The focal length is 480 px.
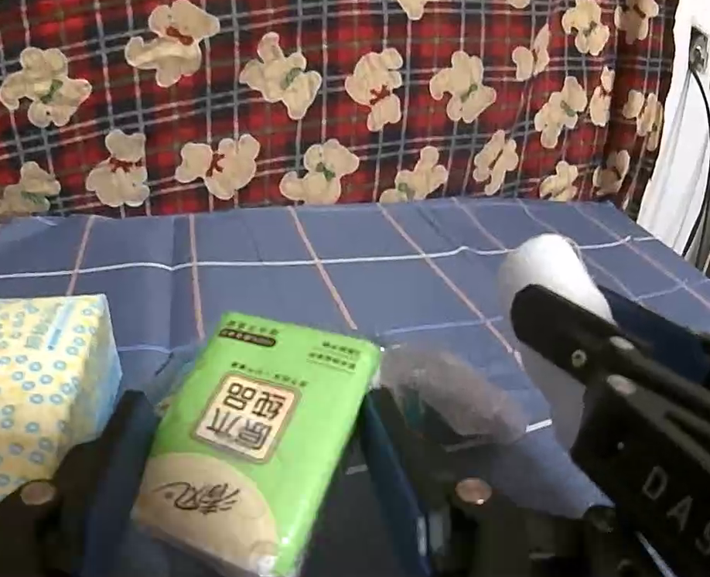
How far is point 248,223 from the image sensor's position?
0.388m

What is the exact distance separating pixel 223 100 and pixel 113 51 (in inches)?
4.06

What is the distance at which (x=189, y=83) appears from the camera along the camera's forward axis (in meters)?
0.341

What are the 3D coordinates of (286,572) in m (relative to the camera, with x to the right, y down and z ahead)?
(-0.012, 0.061, 0.087)

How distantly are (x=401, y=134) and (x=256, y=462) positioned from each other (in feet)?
1.310

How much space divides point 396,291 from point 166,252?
17.1 cm

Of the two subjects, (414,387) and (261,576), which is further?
(414,387)

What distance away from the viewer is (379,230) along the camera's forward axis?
1.351 feet

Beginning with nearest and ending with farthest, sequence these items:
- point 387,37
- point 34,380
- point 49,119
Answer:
point 34,380 → point 49,119 → point 387,37

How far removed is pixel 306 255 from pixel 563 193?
385 mm

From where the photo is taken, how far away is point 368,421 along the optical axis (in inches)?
4.42

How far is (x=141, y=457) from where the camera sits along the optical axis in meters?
0.098

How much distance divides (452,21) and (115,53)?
0.308 meters

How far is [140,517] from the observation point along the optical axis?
0.093m

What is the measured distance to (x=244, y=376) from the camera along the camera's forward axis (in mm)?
119

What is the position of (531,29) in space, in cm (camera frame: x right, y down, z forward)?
(19.9, -26.3, 42.0)

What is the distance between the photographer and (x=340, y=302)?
309 millimetres

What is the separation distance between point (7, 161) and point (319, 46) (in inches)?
11.34

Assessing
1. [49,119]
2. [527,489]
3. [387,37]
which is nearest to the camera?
[527,489]

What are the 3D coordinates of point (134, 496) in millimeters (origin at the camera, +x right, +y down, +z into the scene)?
(-47, 48, 90)

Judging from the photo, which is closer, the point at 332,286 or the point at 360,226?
the point at 332,286

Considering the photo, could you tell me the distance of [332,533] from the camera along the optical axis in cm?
16.5

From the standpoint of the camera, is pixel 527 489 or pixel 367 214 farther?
pixel 367 214
